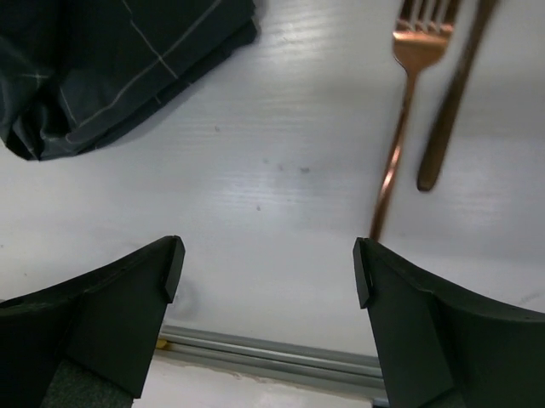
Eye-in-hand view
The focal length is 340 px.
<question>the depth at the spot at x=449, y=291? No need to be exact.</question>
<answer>It's about 9 cm away.</answer>
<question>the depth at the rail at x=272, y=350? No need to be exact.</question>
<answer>It's about 31 cm away.</answer>
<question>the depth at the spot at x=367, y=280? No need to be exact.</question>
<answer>It's about 14 cm away.</answer>
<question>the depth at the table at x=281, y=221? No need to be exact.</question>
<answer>It's about 24 cm away.</answer>
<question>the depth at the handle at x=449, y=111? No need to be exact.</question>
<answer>It's about 18 cm away.</answer>
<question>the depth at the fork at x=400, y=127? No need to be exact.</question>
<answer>It's about 19 cm away.</answer>
